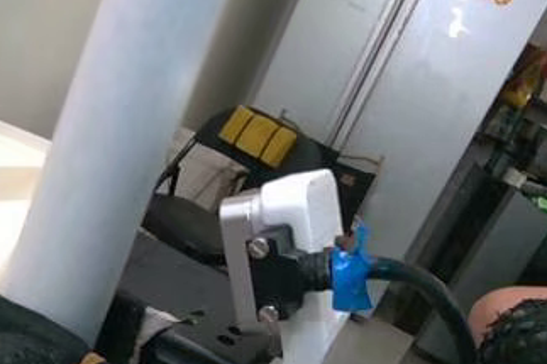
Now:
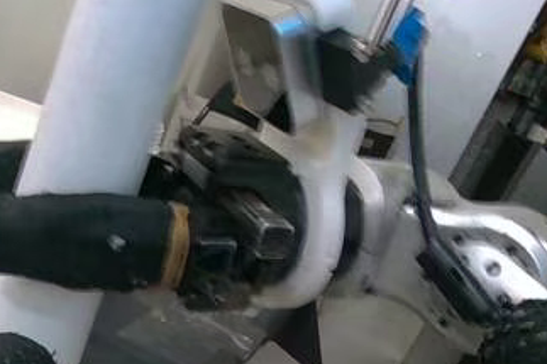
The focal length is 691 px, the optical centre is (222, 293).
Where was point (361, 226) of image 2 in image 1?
moved
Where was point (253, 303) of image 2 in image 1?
moved
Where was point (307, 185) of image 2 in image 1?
moved
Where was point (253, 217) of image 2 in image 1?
moved
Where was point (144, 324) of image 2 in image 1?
hidden
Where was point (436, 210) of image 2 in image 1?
moved
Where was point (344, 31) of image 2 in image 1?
moved
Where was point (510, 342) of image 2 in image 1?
on the gripper
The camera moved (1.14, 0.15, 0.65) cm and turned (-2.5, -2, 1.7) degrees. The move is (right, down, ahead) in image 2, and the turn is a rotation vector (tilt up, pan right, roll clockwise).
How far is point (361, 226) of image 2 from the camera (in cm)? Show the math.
In image 1: it moved, so can't triangulate
Estimated depth ≈ 26.8 cm
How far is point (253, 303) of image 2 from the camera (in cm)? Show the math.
In image 1: it moved, so can't triangulate
Estimated depth ≈ 26.6 cm
